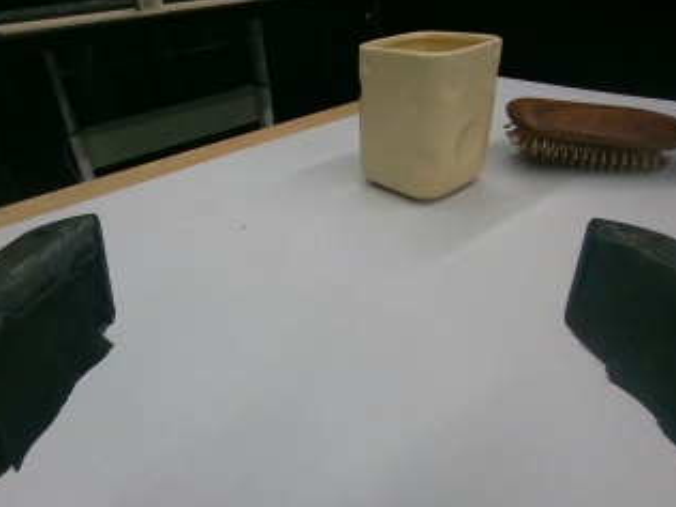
Is the cup too wide to fit between gripper fingers that open to 2 inches?
a) Yes
b) No
Answer: a) Yes
As the image shows it, is the brown wooden bristle hairbrush left or right of the cup?
a) right
b) left
Answer: a) right
